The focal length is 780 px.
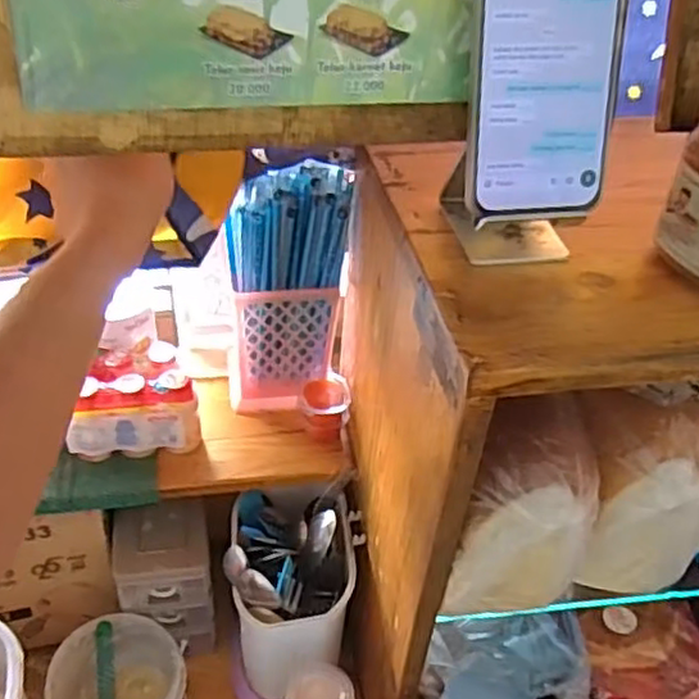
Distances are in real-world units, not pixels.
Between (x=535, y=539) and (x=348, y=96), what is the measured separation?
292 millimetres

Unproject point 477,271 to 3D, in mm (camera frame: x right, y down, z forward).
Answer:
(75, -46, 468)

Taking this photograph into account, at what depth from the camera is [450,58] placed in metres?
0.445

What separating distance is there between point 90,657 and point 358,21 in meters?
0.592

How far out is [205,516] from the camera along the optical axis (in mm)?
754

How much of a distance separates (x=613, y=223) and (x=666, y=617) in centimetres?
43.4

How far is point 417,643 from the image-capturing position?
0.561 meters

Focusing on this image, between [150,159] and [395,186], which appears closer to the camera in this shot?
[150,159]

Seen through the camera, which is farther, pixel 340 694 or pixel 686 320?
pixel 340 694

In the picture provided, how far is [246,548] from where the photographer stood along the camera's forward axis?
67.3cm

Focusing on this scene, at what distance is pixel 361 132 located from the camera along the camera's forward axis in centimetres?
44.8

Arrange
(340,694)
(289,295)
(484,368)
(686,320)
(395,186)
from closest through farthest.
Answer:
(484,368) < (686,320) < (395,186) < (340,694) < (289,295)

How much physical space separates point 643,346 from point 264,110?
0.240 m

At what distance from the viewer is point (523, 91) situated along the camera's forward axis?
0.433 meters

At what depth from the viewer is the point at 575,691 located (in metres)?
0.664

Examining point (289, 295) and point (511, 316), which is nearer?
point (511, 316)

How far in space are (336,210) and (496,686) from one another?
0.431 metres

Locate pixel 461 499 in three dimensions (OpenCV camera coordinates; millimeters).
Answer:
(65, 89, 460)

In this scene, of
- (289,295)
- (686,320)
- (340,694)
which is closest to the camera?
(686,320)

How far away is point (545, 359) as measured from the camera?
408 mm

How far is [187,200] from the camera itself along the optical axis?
0.591m

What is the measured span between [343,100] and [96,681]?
569 mm

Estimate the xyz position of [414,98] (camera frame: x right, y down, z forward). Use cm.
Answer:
(3.6, -14.0, 44.7)
